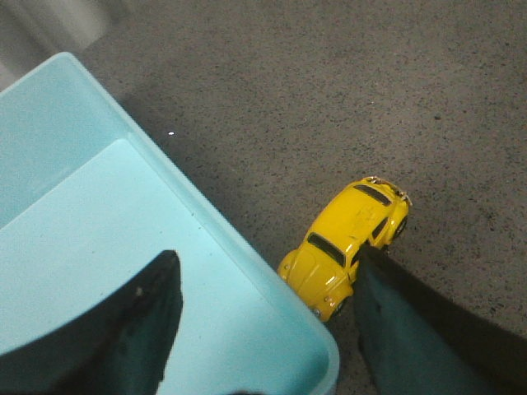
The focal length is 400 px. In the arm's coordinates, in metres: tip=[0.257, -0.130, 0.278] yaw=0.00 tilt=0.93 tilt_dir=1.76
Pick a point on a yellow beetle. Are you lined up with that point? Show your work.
Yellow beetle: pixel (345, 247)
Where the gripper would land, going straight down: (318, 371)
Error right in the picture ≈ 0.024 m
Error up in the picture ≈ 0.062 m
Picture right, in the arm's axes = (cos(yaw), sin(yaw)) = (cos(0.00), sin(0.00)) = (1.000, 0.000)
Picture up, in the arm's axes = (-sin(yaw), cos(yaw)) = (0.000, 1.000)
Move = error right × picture right + error up × picture up = 0.024 × (1.000, 0.000) + 0.062 × (0.000, 1.000) = (0.024, 0.062) m
Target = tip + move = (0.257, -0.130) + (0.024, 0.062) = (0.281, -0.068) m
Length of the move = √(0.024² + 0.062²) = 0.066 m
Lined up (within 0.02 m)? 0.066 ≥ 0.02, so no
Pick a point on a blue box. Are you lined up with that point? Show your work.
Blue box: pixel (123, 247)
Where the gripper would land, going straight down: (318, 371)
Error right in the picture ≈ -0.152 m
Error up in the picture ≈ 0.093 m
Picture right, in the arm's axes = (cos(yaw), sin(yaw)) = (cos(0.00), sin(0.00)) = (1.000, 0.000)
Picture up, in the arm's axes = (-sin(yaw), cos(yaw)) = (0.000, 1.000)
Move = error right × picture right + error up × picture up = -0.152 × (1.000, 0.000) + 0.093 × (0.000, 1.000) = (-0.152, 0.093) m
Target = tip + move = (0.257, -0.130) + (-0.152, 0.093) = (0.105, -0.037) m
Length of the move = √((-0.152)² + 0.093²) = 0.178 m
Lined up (within 0.02 m)? 0.178 ≥ 0.02, so no
